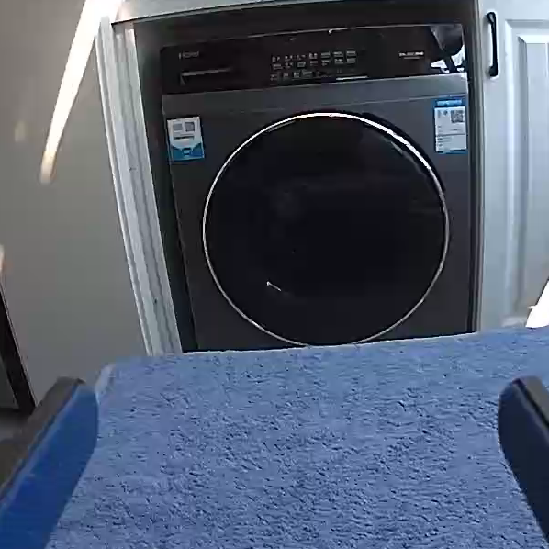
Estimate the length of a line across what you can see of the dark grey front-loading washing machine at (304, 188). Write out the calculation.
Physical size ≈ 59.3 cm
Edges: (173, 200), (471, 173)
Size in the image = √((471 − 173)² + (200 − 173)²) = 299 px
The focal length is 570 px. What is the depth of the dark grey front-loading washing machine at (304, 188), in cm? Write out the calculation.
Depth = focal length × physical size / size in the image = 570 × 59.3 / 299 = 113.0 cm
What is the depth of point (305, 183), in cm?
106.5
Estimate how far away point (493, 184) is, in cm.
111.1
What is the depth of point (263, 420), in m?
0.513
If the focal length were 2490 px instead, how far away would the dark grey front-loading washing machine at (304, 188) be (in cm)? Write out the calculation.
Depth = focal length × physical size / size in the image = 2490 × 59.3 / 299 = 493.8 cm
